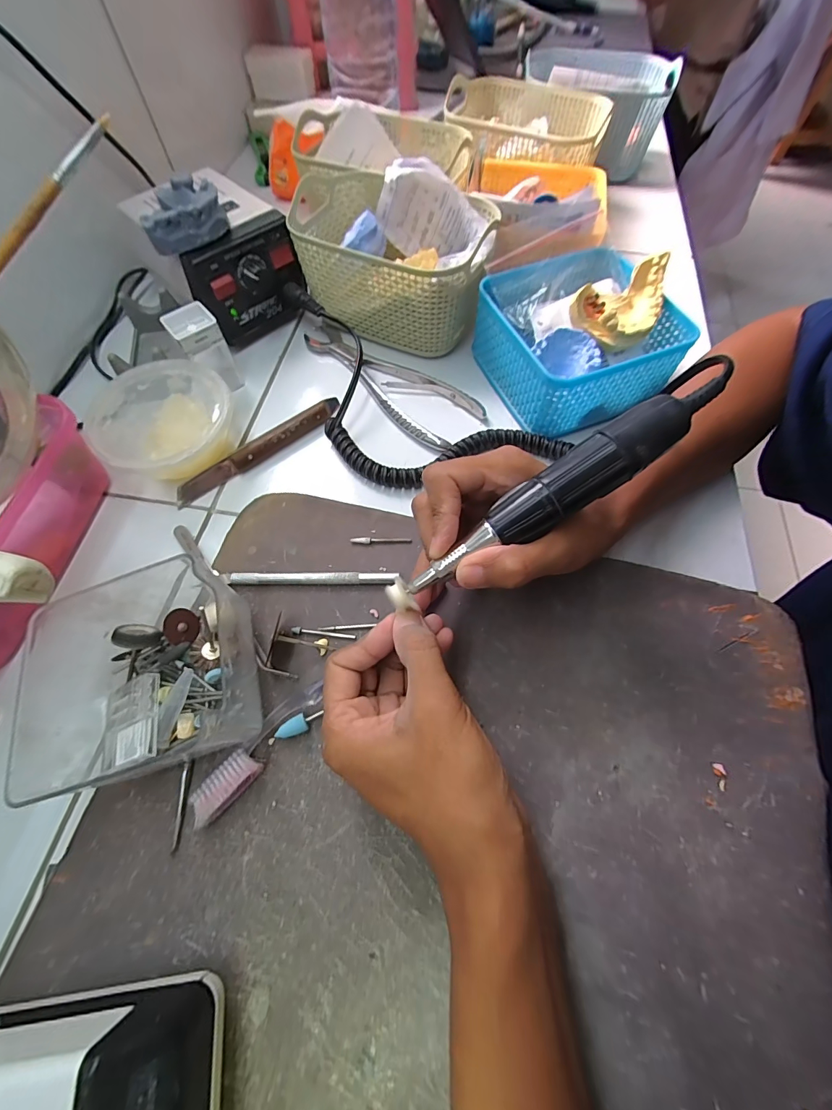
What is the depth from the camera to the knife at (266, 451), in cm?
32.8
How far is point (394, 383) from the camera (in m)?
0.357
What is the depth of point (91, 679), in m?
0.202
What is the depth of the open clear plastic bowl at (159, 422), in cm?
31.9
